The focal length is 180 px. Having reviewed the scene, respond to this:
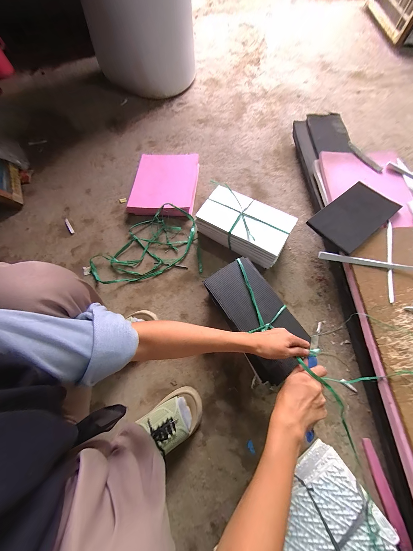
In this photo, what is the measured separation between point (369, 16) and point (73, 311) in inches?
101.31

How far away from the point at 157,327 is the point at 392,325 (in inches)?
22.69

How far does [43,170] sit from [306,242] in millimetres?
1248

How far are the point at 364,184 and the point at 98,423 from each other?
3.208ft

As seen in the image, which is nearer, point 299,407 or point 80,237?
point 299,407

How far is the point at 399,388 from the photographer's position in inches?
16.17

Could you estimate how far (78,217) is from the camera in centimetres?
75.2

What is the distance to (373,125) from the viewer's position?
87.6 cm

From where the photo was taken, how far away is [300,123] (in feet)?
2.606

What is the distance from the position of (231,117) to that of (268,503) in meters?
1.344

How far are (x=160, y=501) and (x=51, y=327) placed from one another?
221 millimetres

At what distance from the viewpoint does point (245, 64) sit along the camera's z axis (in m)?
1.159

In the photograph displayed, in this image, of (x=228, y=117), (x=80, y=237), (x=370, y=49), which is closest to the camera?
(x=80, y=237)

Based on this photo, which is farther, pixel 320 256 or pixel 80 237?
pixel 80 237

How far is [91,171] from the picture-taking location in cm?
85.5

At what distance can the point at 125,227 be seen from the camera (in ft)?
2.377

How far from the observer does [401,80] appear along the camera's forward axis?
3.285 ft

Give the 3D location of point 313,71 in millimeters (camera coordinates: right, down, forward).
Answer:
(636, -1208, 1082)

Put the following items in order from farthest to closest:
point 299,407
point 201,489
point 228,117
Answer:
point 228,117, point 201,489, point 299,407

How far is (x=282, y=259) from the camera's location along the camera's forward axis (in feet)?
2.105

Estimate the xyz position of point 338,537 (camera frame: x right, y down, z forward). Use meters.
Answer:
(0.230, 0.456, 0.318)

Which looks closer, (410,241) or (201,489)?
(201,489)

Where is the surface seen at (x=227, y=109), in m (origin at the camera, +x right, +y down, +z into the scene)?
(0.113, -0.899, 0.990)
